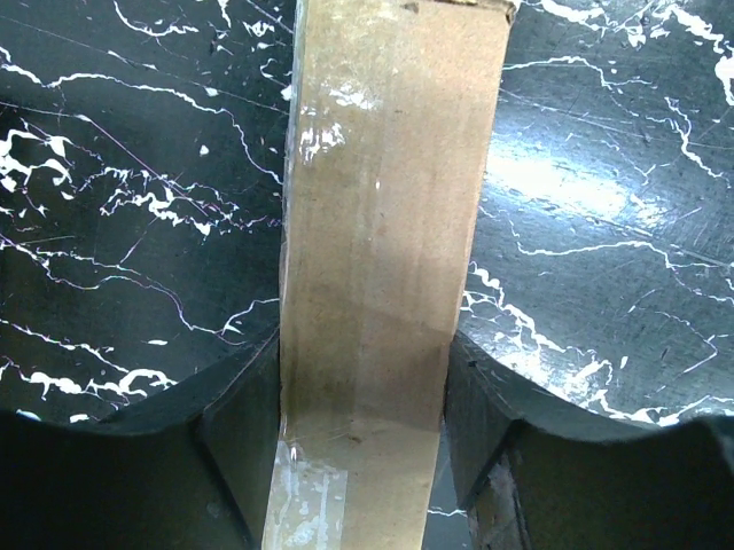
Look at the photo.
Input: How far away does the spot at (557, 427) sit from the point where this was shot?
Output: Depth: 69 millimetres.
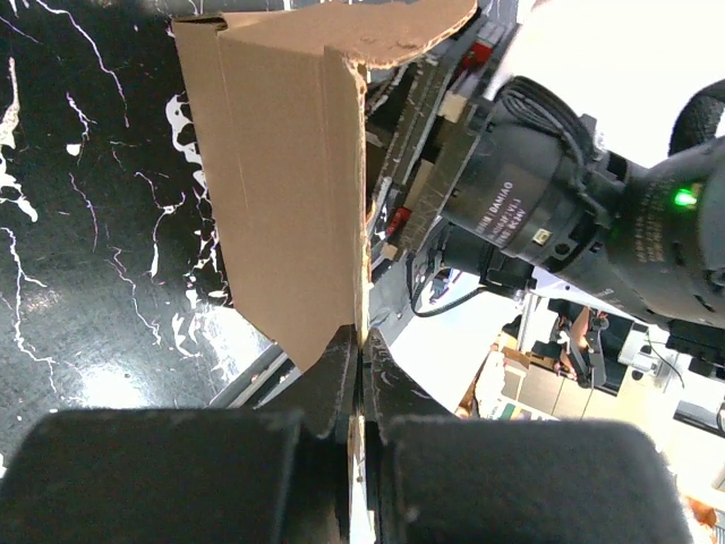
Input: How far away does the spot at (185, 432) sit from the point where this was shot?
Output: Depth: 33 millimetres.
